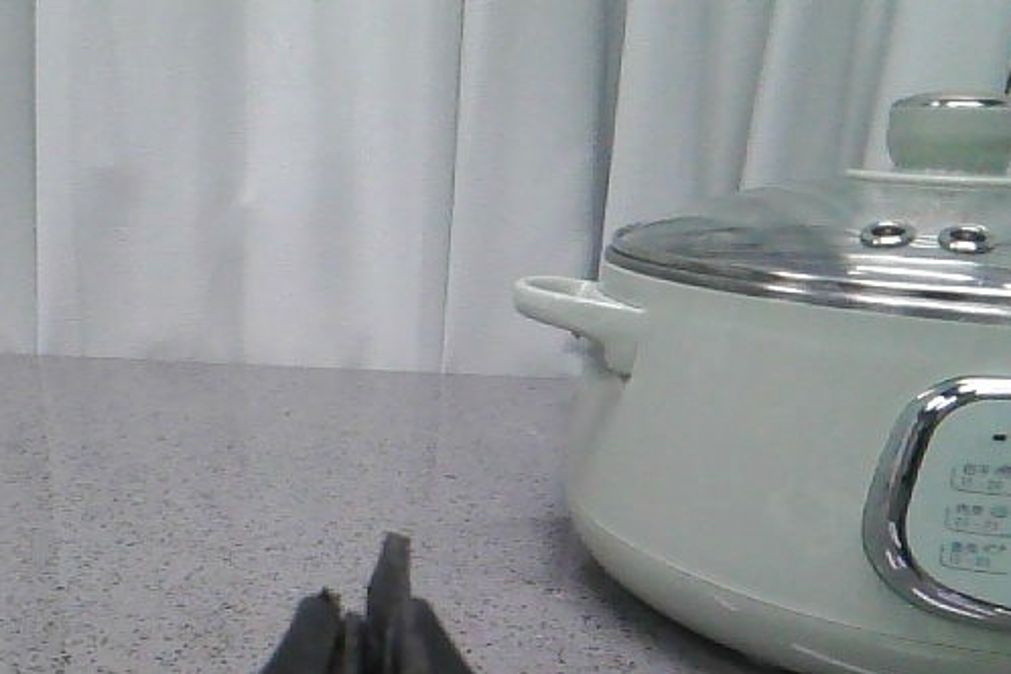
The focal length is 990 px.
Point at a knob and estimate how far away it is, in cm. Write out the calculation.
Location: (957, 128)
Opposite edges: (955, 94), (955, 173)
Apparent size = 173 - 94 = 79 px
Actual size: about 2.7 cm
Depth = focal length * actual size / apparent size = 990 * 2.7 / 79 = 33.8 cm
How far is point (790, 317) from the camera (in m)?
0.30
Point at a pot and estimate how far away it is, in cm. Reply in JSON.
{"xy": [800, 467], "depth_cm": 30.6}
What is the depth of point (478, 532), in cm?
46.4
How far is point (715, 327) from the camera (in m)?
0.32
